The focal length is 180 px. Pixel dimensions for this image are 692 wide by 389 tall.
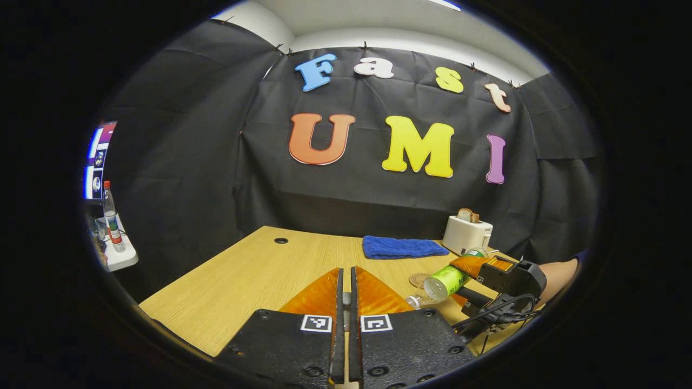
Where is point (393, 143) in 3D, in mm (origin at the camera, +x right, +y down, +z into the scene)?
(208, -270, 698)

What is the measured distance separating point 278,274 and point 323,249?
21.6cm

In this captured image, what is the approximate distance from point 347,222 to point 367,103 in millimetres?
647

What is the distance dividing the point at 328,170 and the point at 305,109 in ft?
1.279

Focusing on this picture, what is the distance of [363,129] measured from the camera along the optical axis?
2.360 ft

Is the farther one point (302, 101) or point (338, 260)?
point (302, 101)

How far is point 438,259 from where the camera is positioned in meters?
0.531

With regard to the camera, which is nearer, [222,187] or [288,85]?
[222,187]

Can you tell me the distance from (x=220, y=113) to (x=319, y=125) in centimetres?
49.5

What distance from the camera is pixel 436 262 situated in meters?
0.503

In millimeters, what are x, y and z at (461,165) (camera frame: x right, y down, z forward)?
(536, -177, 661)

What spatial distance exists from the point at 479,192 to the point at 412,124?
1.620ft

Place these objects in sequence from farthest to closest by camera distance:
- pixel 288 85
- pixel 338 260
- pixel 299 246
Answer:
pixel 288 85 → pixel 299 246 → pixel 338 260

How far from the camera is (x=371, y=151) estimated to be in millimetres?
714

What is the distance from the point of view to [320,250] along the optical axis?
56.2 cm

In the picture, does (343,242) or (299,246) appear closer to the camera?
(299,246)

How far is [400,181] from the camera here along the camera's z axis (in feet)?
2.298

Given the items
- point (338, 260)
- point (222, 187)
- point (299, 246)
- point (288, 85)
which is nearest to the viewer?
point (338, 260)

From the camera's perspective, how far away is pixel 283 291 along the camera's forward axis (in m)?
0.306

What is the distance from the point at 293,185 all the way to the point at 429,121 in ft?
2.345

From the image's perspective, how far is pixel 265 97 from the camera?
70.6 cm

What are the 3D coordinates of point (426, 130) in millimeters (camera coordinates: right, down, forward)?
(368, -355, 675)

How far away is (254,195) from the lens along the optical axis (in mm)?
749
